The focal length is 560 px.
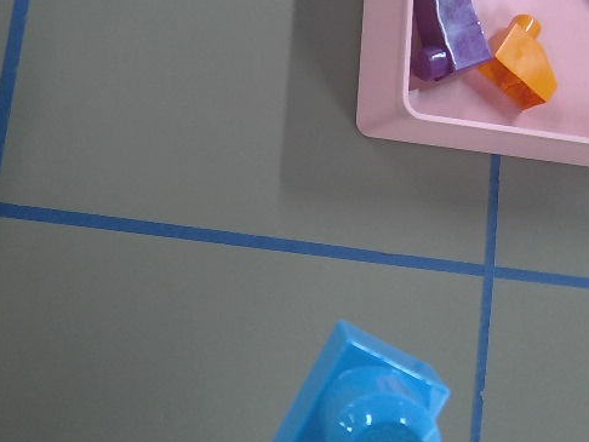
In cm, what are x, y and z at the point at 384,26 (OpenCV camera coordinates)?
(6.7, -14.6, 42.0)

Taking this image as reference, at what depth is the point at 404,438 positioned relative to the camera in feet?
0.50

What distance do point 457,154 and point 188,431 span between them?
31.6 centimetres

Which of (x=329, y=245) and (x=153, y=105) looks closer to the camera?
(x=153, y=105)

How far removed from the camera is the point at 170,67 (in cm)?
42.8

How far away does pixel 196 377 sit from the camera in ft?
1.39

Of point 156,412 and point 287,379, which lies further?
point 287,379

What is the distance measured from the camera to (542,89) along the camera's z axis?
479 millimetres

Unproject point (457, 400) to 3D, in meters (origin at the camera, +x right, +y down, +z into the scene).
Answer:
(0.138, 0.152, 0.486)

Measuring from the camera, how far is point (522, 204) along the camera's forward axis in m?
0.51

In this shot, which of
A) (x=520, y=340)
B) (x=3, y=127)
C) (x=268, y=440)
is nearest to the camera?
(x=3, y=127)

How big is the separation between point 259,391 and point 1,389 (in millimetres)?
184

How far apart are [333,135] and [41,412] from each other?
301mm

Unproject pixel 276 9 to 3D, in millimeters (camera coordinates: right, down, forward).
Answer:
(-14, -172, 453)

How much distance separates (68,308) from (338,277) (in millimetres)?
207

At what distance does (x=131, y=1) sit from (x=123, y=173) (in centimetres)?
13.2

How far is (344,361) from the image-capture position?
169mm

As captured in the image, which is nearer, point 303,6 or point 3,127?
point 3,127

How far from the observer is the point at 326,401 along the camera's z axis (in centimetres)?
16.6

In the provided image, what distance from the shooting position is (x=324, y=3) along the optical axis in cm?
46.3

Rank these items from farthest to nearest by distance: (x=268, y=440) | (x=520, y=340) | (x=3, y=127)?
(x=520, y=340), (x=268, y=440), (x=3, y=127)

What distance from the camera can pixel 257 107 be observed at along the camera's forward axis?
0.45 metres

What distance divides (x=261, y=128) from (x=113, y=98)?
0.11 meters
